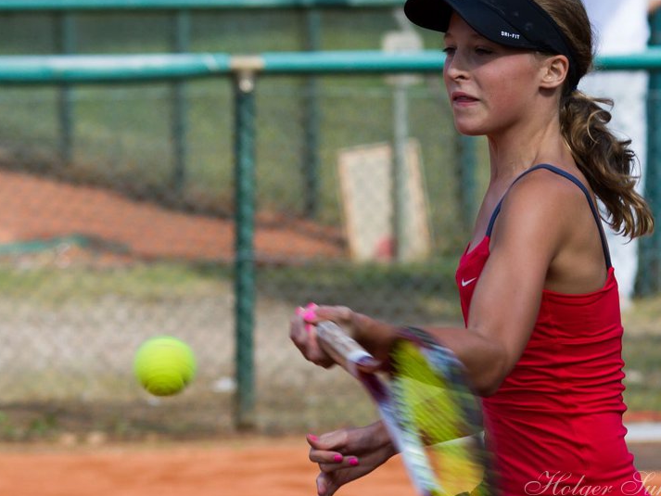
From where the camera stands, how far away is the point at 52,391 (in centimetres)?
1486

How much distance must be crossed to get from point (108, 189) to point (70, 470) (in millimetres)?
12383

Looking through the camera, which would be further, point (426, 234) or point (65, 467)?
point (426, 234)

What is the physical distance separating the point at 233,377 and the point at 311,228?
6.18 meters

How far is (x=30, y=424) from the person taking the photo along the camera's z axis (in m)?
13.7

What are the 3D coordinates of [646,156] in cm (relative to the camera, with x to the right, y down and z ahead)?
(176, -51, 1734)

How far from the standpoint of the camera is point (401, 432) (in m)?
5.00

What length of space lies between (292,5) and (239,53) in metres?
5.32

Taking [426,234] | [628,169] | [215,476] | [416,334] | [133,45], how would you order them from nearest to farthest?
[416,334] → [628,169] → [215,476] → [426,234] → [133,45]

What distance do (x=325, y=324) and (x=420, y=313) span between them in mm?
12496

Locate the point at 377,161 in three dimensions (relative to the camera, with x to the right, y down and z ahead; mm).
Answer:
(332, -605, 21763)

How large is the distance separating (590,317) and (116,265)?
15.2 m

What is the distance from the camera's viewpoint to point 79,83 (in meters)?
13.7

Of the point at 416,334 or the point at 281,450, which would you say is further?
the point at 281,450

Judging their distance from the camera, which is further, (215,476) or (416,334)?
(215,476)

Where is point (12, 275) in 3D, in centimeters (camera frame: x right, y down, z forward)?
(-202, 18, 1970)

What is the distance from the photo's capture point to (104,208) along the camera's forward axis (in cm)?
2388

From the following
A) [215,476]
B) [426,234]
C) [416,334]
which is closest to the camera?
[416,334]

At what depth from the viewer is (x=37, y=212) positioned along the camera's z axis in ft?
78.3

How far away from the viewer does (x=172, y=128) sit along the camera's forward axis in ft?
81.3

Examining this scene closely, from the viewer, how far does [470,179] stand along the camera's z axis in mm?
20391

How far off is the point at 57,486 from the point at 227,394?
285cm

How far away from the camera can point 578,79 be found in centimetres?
583
